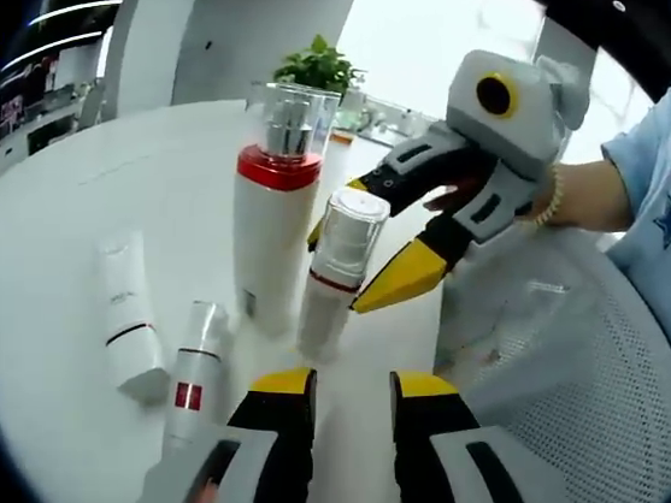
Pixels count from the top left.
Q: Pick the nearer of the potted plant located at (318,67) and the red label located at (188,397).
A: Looks like the red label.
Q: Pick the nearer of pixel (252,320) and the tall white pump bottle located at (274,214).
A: Looks like the tall white pump bottle located at (274,214).
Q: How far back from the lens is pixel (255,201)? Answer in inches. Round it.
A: About 5 inches from the camera.
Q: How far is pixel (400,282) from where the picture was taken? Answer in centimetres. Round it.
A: 11 centimetres from the camera.
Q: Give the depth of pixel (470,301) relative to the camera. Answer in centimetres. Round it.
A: 24 centimetres.
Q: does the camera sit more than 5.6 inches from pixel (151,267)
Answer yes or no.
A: yes
